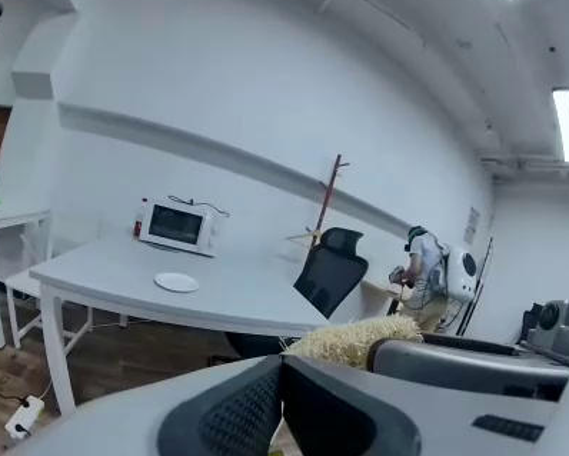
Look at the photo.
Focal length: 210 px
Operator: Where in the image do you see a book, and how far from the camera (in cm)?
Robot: Not in frame.
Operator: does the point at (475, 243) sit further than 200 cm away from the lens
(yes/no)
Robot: Yes.
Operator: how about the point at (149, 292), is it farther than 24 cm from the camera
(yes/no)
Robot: Yes.
